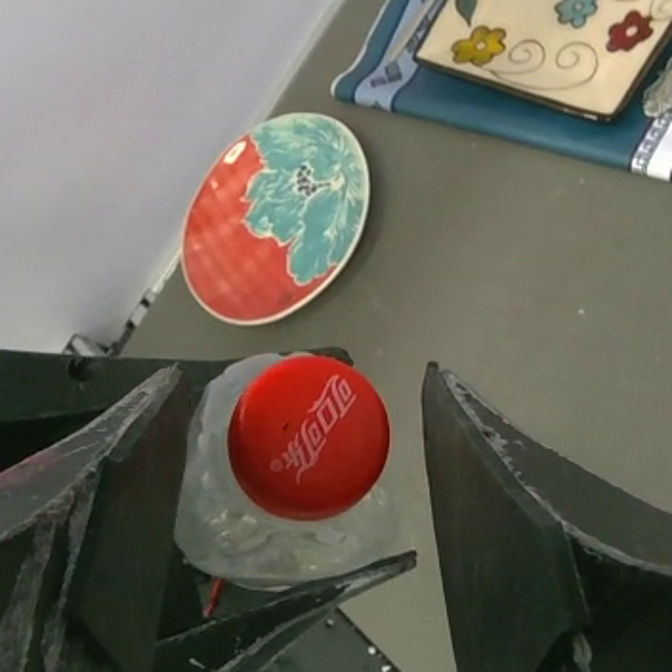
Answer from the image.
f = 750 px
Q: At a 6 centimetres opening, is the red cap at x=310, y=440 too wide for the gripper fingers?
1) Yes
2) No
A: 2
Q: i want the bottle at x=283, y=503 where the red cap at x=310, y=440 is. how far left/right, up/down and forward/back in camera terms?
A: right: 0.5 centimetres, then up: 1.1 centimetres, then forward: 0.2 centimetres
